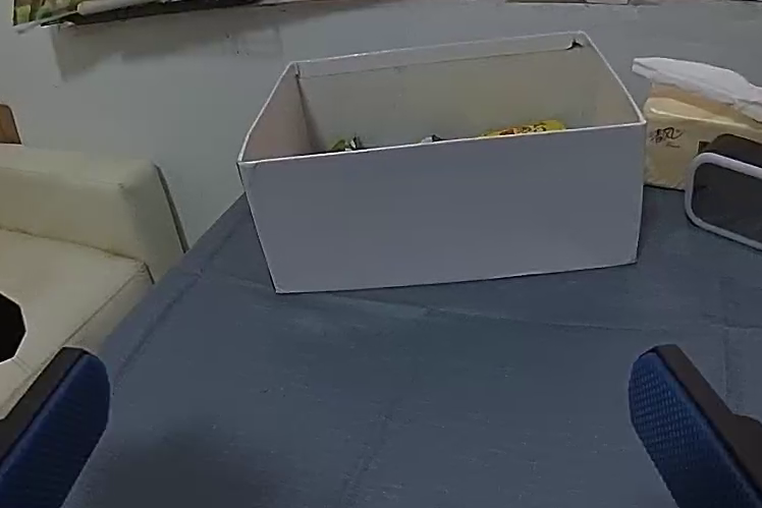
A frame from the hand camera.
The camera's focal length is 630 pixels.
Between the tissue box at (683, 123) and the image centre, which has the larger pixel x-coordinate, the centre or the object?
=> The object
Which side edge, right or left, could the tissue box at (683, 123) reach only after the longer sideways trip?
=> Left
